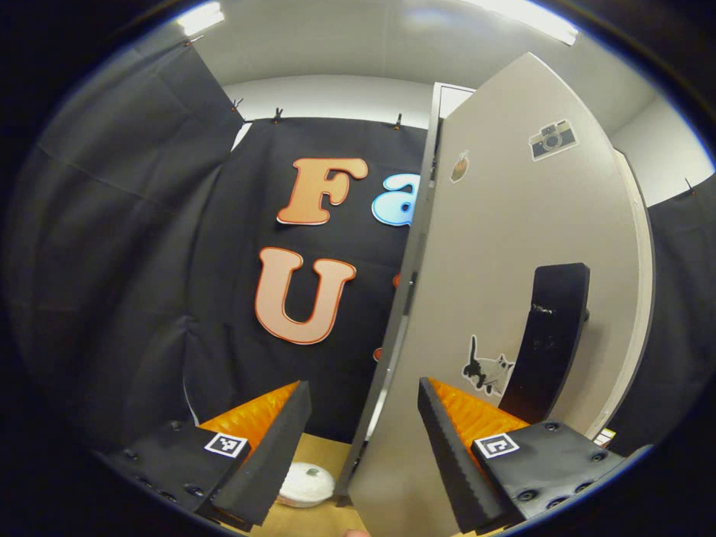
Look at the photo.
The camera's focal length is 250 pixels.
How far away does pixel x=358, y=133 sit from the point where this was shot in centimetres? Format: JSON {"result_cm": 87.3}
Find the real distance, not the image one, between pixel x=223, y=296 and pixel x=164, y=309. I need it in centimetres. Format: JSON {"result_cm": 23.4}
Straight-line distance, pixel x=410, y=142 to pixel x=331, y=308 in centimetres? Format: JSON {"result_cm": 79.6}
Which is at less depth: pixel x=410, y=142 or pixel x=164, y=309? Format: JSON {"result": "pixel x=164, y=309"}
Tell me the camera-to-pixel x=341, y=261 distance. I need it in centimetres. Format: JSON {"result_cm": 75.5}
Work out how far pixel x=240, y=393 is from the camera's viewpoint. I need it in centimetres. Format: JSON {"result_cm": 79.2}
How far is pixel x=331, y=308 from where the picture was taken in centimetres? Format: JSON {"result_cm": 72.9}
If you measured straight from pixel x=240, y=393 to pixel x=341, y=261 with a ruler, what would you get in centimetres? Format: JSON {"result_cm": 73.6}
